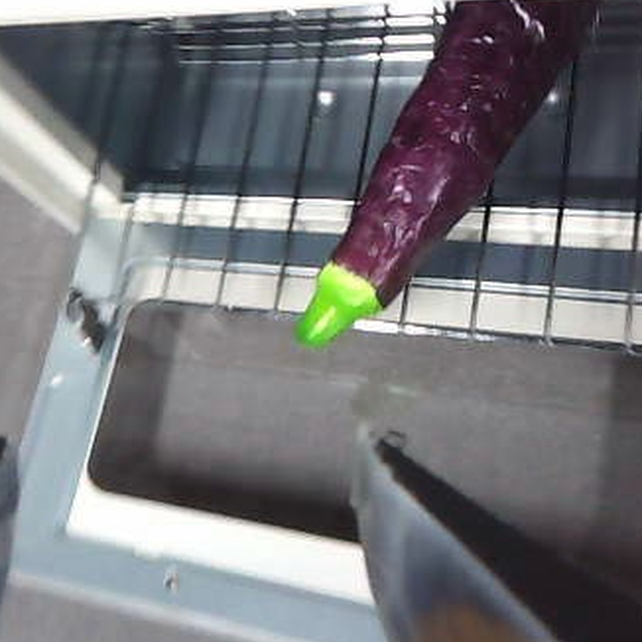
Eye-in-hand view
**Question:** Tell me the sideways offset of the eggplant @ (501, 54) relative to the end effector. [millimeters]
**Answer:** Maybe 91 mm right.

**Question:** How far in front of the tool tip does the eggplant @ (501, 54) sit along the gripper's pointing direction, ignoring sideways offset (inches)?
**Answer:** 6.1 in more.

